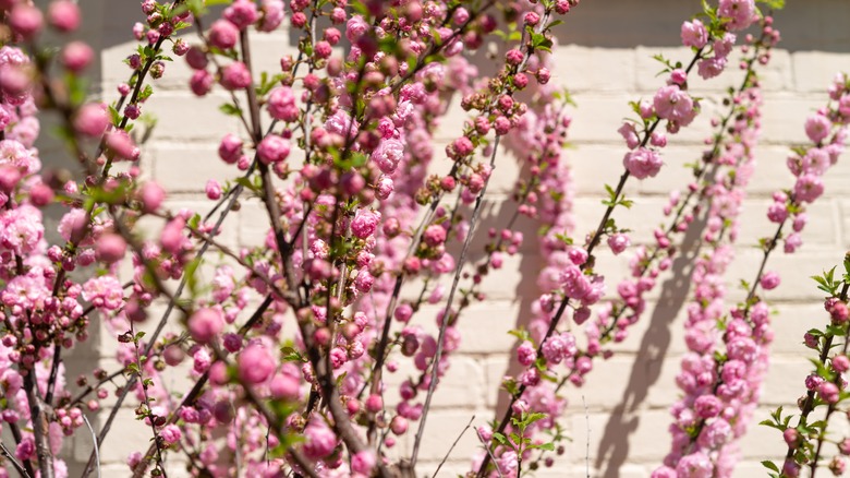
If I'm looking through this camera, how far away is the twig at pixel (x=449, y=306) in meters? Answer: 1.14m
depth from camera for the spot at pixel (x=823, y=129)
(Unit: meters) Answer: 1.66m
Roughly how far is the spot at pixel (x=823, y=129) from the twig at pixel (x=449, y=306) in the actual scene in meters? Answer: 0.78m
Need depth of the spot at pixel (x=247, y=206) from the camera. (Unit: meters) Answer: 1.67m
